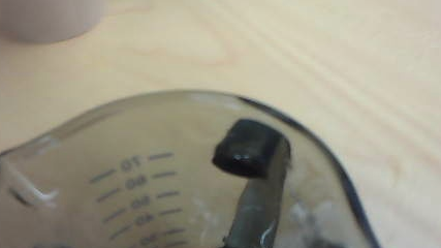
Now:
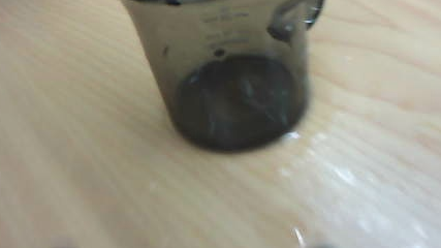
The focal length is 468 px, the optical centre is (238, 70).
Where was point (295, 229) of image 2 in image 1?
out of view
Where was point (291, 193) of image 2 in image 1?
out of view
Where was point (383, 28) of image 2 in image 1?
[385, 168]
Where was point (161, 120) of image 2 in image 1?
out of view
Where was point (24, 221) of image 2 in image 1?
out of view
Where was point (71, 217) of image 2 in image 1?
out of view
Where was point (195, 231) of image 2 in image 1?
out of view
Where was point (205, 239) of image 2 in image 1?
out of view
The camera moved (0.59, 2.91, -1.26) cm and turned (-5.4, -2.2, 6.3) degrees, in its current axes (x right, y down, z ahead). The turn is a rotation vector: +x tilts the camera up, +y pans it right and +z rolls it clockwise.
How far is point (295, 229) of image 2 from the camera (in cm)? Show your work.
Same point in image 1: out of view, so can't triangulate
Estimated depth: about 12.7 cm
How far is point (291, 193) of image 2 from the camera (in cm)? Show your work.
Same point in image 1: out of view, so can't triangulate
Estimated depth: about 13.5 cm
